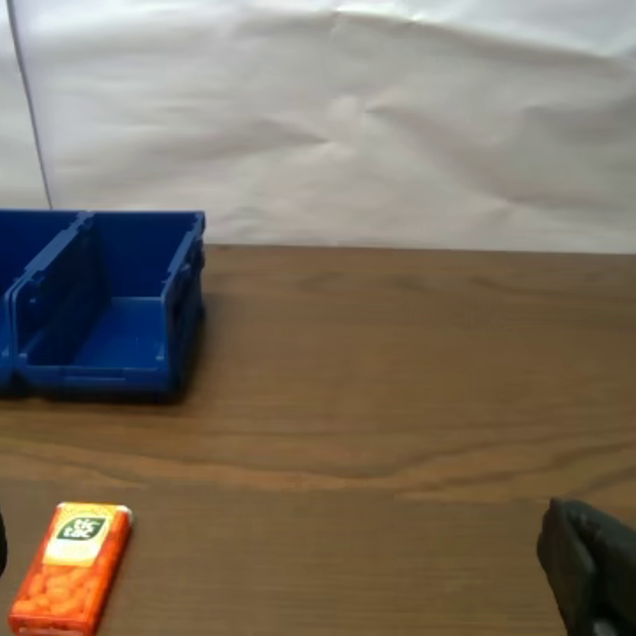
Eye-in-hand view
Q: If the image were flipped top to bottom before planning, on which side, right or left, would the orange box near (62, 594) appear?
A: left
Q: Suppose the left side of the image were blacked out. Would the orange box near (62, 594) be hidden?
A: yes
